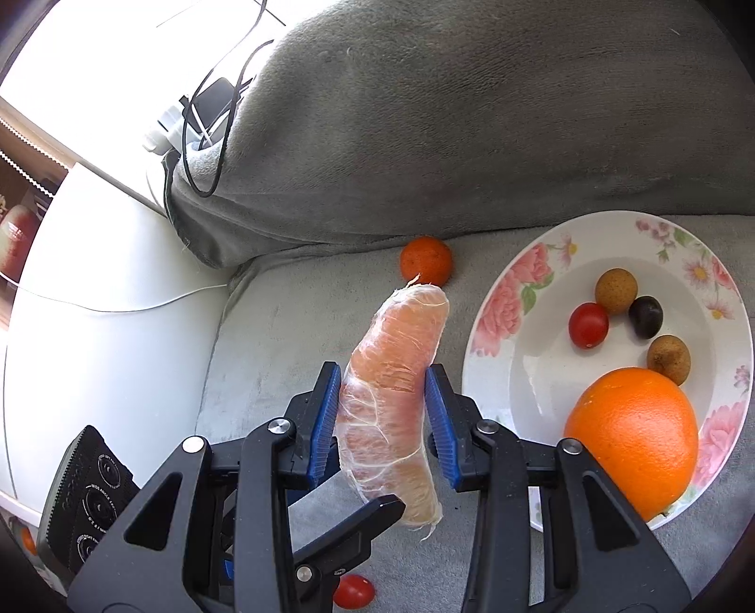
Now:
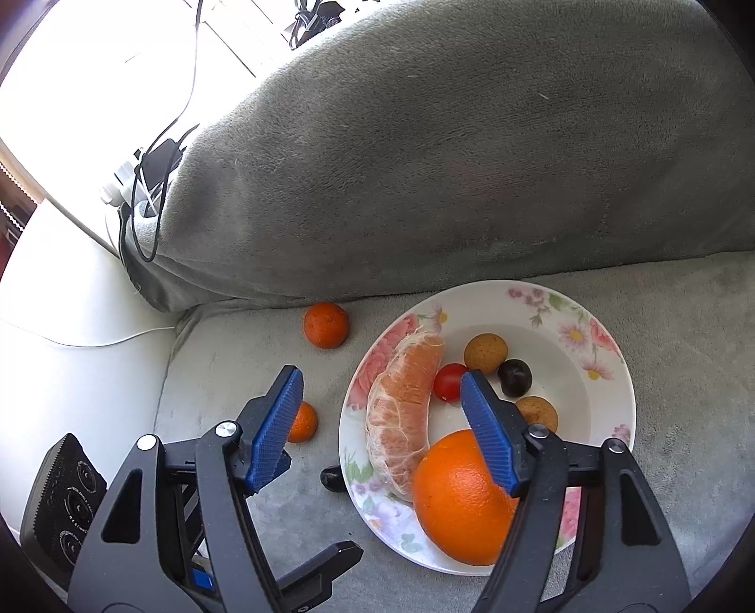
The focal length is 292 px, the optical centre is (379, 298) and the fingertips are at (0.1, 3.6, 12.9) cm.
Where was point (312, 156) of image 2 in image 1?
[452, 47]
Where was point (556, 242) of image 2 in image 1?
[669, 179]
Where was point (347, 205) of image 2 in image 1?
[480, 112]
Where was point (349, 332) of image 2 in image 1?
[453, 271]
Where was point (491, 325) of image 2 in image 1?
[621, 259]
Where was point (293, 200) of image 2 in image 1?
[421, 97]
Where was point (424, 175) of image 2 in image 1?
[564, 87]
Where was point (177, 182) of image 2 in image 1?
[257, 87]
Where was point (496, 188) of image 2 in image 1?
[627, 113]
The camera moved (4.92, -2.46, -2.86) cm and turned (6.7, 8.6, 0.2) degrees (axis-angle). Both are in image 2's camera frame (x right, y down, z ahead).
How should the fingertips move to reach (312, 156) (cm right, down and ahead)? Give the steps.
In image 1: (452, 47)
Lens distortion: too large to triangulate
Estimated depth: about 12.9 cm
Right of the camera: about -3.3 cm
Down from the camera: about -7.0 cm
Offset = (right, down, depth) - fingertips = (-3.3, -7.0, 12.9) - (0.1, 3.6, 12.9) = (-3.4, -10.6, 0.0) cm
Would closing now pinch that exact spot? no
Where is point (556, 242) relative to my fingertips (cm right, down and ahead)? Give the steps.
In image 1: (669, 179)
Lens distortion: too large to triangulate
Estimated depth: about 16.3 cm
Right of the camera: about 11.6 cm
Down from the camera: about -3.7 cm
Offset = (right, down, depth) - fingertips = (11.6, -3.7, 16.3) - (0.1, 3.6, 12.9) = (11.5, -7.3, 3.4) cm
Would closing now pinch that exact spot? no
